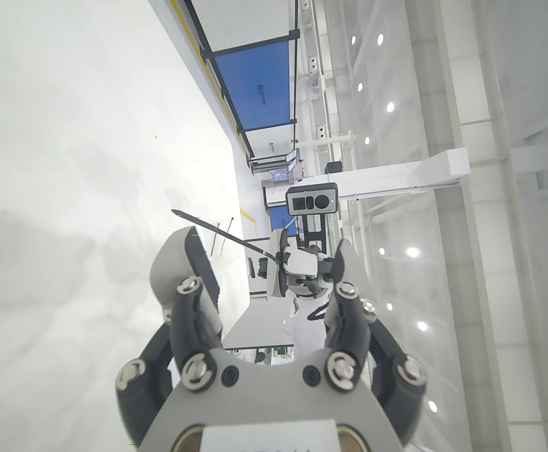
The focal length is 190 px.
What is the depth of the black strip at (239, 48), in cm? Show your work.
Real size ≈ 90.3 cm
Edges: (206, 58), (299, 32)
Size in the image = √((299 − 206)² + (58 − 32)²) = 97 px
Distance from the camera = focal length × real size ÷ size in the image = 190 × 90.3 ÷ 97 = 176.9 cm
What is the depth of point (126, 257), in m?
0.209
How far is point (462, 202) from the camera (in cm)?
264.6
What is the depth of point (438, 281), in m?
3.006
